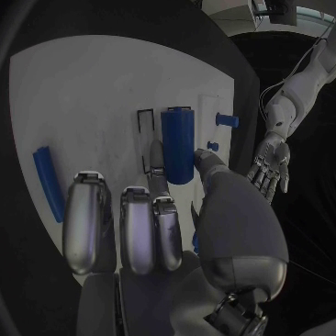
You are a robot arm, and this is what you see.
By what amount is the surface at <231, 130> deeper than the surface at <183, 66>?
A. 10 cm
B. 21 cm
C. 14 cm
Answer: C. 14 cm
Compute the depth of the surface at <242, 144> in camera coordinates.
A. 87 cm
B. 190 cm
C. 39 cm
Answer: C. 39 cm
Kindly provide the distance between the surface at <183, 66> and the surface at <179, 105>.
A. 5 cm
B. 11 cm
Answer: A. 5 cm
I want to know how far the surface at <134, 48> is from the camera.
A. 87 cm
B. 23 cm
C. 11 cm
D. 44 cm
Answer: C. 11 cm
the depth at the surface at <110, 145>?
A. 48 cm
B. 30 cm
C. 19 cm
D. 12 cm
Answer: D. 12 cm
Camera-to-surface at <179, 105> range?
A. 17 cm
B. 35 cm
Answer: A. 17 cm
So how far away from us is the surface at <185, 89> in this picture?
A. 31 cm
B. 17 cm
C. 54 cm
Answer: B. 17 cm
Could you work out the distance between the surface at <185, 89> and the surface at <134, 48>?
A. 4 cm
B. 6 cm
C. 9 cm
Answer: C. 9 cm
